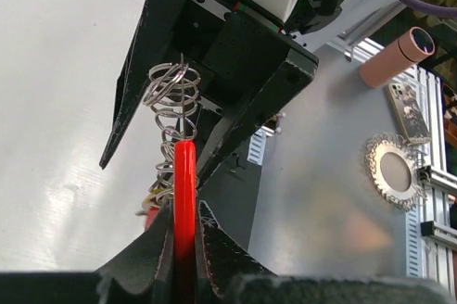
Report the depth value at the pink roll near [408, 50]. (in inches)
~28.0 in.
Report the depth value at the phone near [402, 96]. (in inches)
~32.7 in.
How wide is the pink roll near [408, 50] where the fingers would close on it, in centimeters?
~5.9 cm.
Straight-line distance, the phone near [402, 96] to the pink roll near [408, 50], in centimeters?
~14.9 cm.
